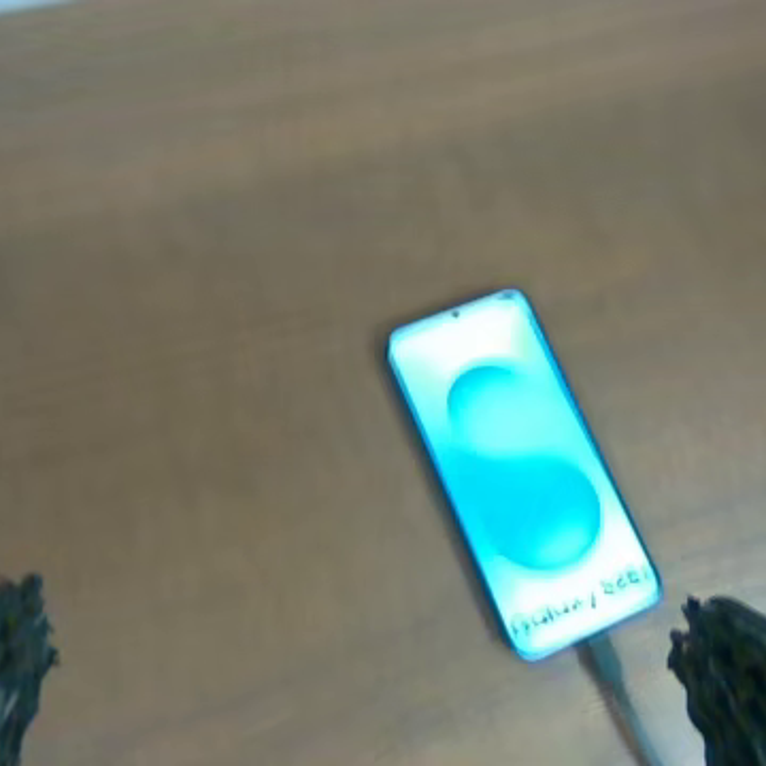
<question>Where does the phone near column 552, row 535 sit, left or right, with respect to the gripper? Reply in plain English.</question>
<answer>The side of the gripper that the phone near column 552, row 535 is on is the right.</answer>
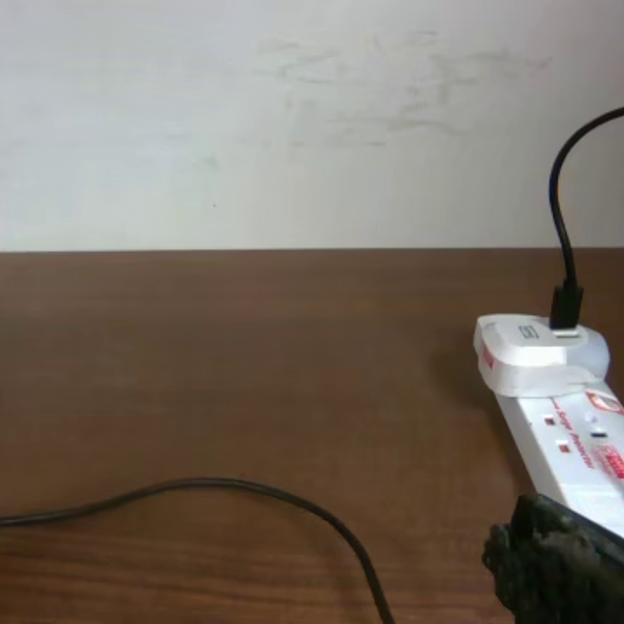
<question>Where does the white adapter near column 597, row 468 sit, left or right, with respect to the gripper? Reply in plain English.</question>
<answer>The side of the gripper that the white adapter near column 597, row 468 is on is the right.</answer>
